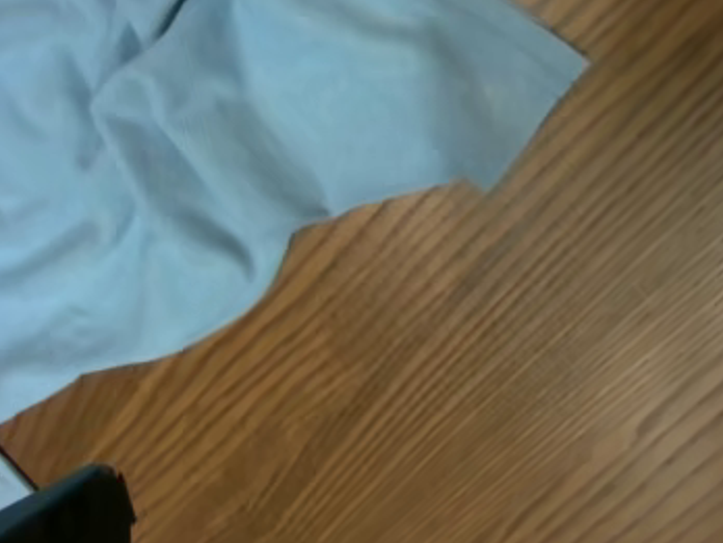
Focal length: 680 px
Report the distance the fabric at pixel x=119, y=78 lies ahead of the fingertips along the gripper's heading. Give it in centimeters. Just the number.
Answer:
16.9
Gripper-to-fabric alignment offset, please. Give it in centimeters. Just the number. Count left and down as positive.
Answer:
11.5, -3.0
